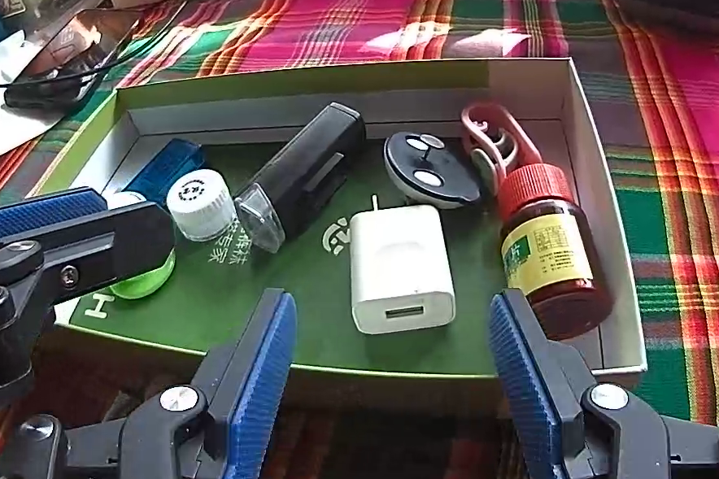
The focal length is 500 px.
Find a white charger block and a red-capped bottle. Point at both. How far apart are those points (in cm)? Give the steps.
White charger block: pixel (402, 289), depth: about 15.4 cm
Red-capped bottle: pixel (546, 248), depth: about 14.6 cm
Offset across the image: about 4.6 cm
Depth offset = 15.4 - 14.6 = 0.8 cm
Distance = sqrt(offset across the image^2 + depth offset^2) = sqrt(4.6^2 + 0.8^2) = 4.7 cm
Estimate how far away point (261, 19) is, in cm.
36.8
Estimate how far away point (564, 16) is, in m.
0.322
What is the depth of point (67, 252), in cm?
10.2
